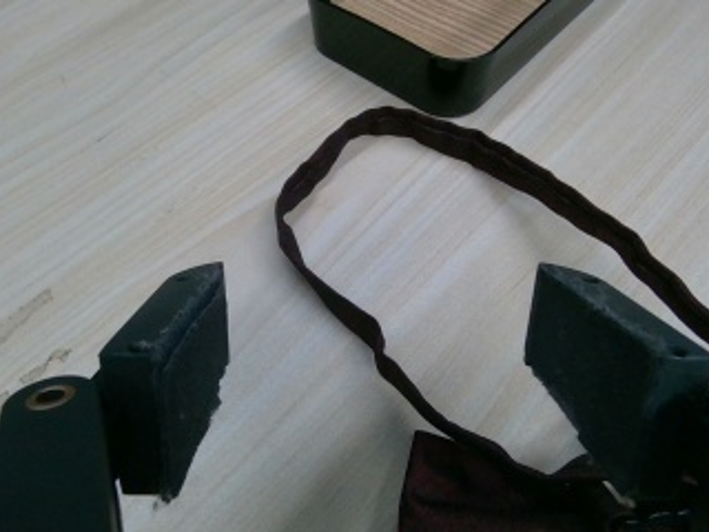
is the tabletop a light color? Yes, it's pale.
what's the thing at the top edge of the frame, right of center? It's a dark green tray or box with rounded corners and a wood-grain inner surface.
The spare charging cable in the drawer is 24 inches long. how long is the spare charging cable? 24 inches
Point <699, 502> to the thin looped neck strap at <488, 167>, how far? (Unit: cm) 14.8 cm.
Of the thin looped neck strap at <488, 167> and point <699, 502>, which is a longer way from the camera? The thin looped neck strap at <488, 167>.
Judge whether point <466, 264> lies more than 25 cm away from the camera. No.
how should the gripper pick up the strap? Pinch one section and lift slowly so it doesn't snag.
